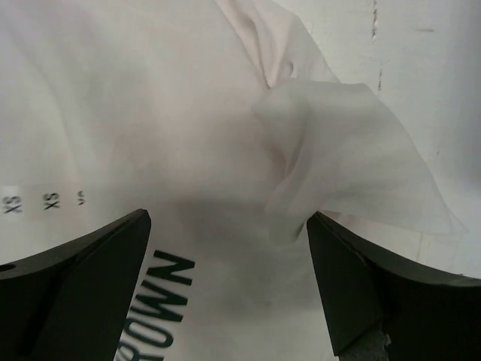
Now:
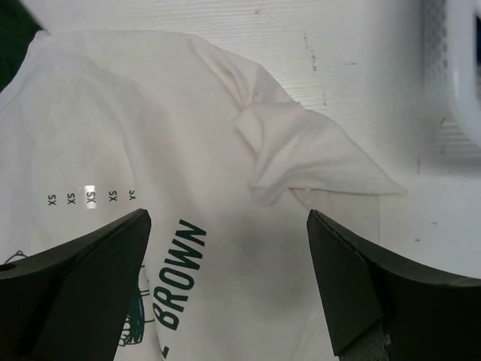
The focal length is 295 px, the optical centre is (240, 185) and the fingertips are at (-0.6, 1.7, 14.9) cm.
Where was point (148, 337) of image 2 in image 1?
out of view
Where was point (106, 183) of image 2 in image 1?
[38, 182]
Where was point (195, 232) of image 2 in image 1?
[177, 266]
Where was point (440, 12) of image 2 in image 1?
out of view
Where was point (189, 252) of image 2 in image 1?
[167, 298]
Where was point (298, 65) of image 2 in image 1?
[350, 23]
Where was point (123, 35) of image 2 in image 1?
out of view
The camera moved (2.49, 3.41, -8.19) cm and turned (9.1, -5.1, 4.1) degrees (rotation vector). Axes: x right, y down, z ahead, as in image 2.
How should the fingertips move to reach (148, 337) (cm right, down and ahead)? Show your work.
In image 1: out of view, so can't triangulate
Depth by eye ≈ 25.7 cm
Right of the camera ≈ -8.1 cm
Down from the camera ≈ 13.4 cm
Offset = (right, down, depth) - fingertips = (-8.1, 13.4, 25.7) - (-0.6, 1.7, 14.9) = (-7.5, 11.7, 10.8) cm
Between the fingers? no
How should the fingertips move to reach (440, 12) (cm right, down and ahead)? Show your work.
In image 1: out of view, so can't triangulate
Depth by eye ≈ 20.9 cm
Right of the camera ≈ 14.3 cm
Down from the camera ≈ -12.4 cm
Offset = (right, down, depth) - fingertips = (14.3, -12.4, 20.9) - (-0.6, 1.7, 14.9) = (14.9, -14.1, 6.0) cm
Between the fingers? no
